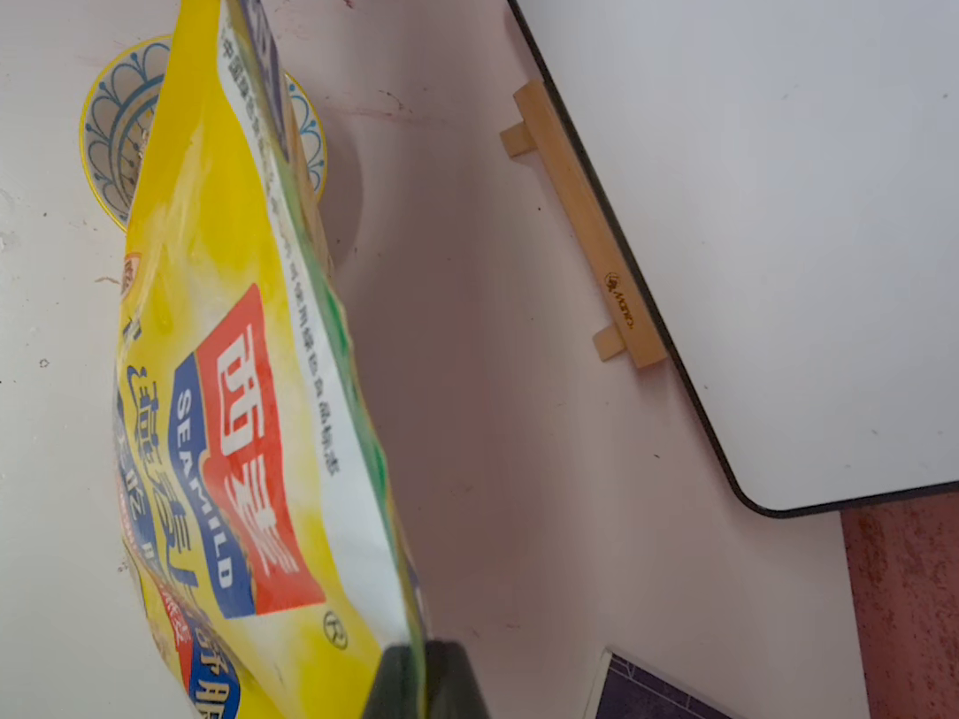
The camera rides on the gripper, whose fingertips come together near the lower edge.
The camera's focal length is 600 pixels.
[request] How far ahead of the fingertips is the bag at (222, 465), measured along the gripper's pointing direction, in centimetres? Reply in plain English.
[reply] Projected onto the approach axis, the distance from the fingertips to the bag at (222, 465) comes to 4.7 cm.
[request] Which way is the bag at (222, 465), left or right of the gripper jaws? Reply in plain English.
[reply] The side of the gripper that the bag at (222, 465) is on is the left.
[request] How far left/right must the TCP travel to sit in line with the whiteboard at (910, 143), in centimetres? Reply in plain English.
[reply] The lateral move that lines the hand up with the whiteboard at (910, 143) is 24.8 cm right.
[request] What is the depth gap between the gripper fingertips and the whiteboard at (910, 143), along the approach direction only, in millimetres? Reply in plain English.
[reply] To be level with the whiteboard at (910, 143), the gripper must still advance 251 mm.
